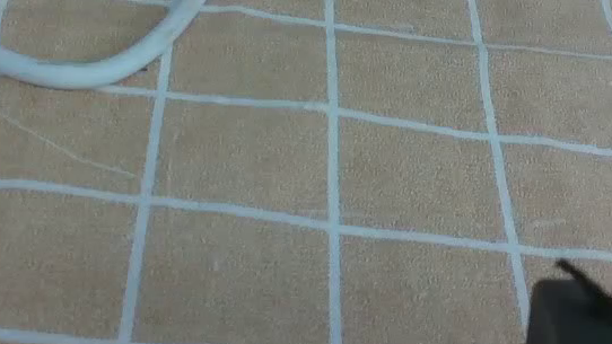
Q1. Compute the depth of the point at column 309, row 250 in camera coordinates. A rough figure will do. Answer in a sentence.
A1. The estimated depth of the point at column 309, row 250 from the camera is 25 centimeters.

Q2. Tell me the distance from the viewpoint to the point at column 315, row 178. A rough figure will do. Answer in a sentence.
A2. The range from the camera to the point at column 315, row 178 is 26 centimeters.

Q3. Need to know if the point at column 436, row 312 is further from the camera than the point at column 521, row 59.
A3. No

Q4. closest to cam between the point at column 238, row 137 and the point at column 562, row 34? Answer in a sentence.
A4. Of the two, the point at column 238, row 137 and the point at column 562, row 34, the one nearest the camera is the point at column 238, row 137.

